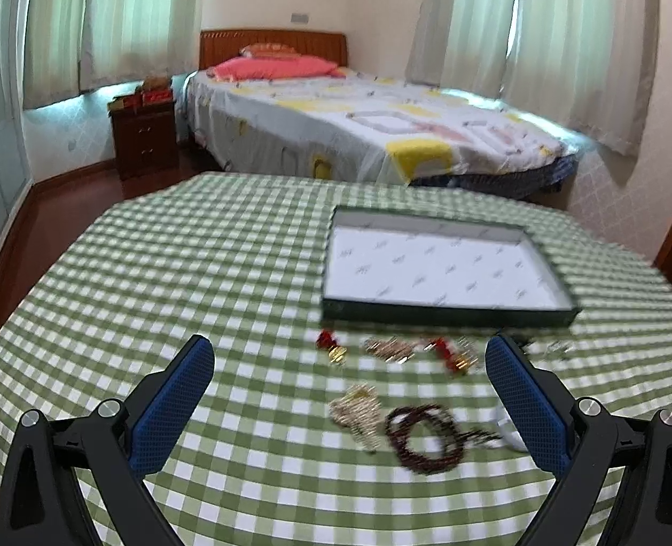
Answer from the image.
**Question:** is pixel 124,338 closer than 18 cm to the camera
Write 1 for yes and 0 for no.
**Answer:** 0

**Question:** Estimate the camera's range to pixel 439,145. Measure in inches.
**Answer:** Somewhere near 29.9 in.

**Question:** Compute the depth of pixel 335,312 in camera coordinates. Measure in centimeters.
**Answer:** Close to 35.3 cm.

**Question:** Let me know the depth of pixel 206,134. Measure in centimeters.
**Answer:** 165.3 cm.

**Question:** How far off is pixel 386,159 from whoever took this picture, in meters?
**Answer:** 0.687 m from the camera.

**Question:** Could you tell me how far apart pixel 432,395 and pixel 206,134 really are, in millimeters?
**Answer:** 1829 mm or so.

